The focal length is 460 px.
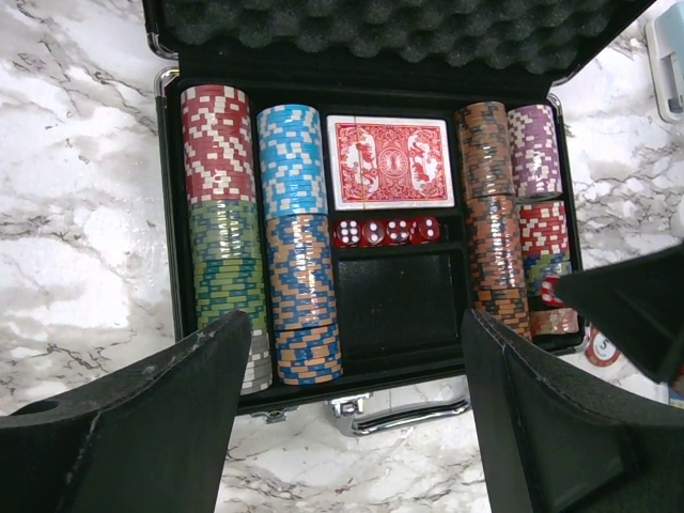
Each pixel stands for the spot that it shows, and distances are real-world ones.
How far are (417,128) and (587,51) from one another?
5.43 inches

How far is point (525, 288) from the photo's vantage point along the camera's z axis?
324 mm

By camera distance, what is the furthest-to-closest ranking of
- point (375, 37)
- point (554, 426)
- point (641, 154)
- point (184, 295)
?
point (641, 154)
point (375, 37)
point (184, 295)
point (554, 426)

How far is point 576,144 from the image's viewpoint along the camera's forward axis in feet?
1.328

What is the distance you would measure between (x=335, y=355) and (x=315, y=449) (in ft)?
0.264

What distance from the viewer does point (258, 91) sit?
0.288 meters

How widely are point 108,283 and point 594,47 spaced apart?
36.5 cm

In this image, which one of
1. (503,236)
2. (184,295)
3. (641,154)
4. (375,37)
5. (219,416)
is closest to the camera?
(219,416)

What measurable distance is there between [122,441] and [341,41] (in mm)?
276

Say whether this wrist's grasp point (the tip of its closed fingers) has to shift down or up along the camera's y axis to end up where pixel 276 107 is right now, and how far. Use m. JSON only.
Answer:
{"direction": "up", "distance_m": 0.110}

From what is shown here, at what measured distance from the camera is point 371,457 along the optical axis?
325mm

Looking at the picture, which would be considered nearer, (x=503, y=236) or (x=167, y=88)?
(x=167, y=88)

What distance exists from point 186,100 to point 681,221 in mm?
460

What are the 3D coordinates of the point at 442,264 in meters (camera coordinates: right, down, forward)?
(0.077, 0.006, 0.346)

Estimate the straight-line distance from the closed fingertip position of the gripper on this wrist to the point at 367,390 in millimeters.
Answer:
154

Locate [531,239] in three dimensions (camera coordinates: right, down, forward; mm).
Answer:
(142, -12, 335)

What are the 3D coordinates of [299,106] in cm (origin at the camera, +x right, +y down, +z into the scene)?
(-2.5, -9.1, 28.6)

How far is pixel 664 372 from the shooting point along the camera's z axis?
20.0 cm

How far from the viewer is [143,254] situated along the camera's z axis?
0.980 ft

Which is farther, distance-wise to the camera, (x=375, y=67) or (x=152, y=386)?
(x=375, y=67)

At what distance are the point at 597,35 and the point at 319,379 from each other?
0.993 ft

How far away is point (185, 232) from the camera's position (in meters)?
0.276

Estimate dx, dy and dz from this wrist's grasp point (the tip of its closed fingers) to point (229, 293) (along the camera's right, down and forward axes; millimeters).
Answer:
(-67, 0, 115)

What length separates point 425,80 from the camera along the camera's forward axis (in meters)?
0.322

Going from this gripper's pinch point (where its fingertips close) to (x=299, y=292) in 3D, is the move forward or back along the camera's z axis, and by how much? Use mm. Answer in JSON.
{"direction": "forward", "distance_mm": 126}

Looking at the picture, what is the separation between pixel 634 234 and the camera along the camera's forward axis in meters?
0.414
